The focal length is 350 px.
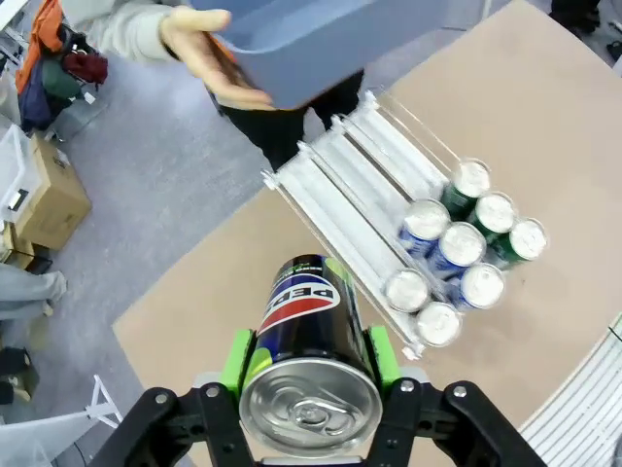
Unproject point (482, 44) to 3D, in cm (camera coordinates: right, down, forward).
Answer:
(35.6, -40.2, 59.5)

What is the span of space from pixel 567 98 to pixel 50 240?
7.639 feet

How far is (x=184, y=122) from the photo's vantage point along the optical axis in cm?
178.5

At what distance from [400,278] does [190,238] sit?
1.374 m

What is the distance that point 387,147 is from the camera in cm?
57.1

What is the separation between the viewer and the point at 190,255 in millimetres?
602

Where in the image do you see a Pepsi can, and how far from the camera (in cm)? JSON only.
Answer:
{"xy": [310, 336], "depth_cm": 11.5}

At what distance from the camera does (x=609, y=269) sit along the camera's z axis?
45.2cm

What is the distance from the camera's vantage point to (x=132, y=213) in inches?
66.64

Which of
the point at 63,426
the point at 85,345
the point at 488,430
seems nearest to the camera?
the point at 488,430

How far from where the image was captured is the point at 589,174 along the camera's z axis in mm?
495

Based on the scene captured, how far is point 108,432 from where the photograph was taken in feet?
4.607

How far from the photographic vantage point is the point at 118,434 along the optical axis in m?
0.078

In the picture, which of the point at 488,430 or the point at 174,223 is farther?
the point at 174,223

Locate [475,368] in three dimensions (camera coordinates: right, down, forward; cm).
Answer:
(25.0, 20.1, 47.1)

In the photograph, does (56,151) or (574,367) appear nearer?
(574,367)

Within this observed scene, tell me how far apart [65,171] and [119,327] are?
166.3 centimetres

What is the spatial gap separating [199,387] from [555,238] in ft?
1.927
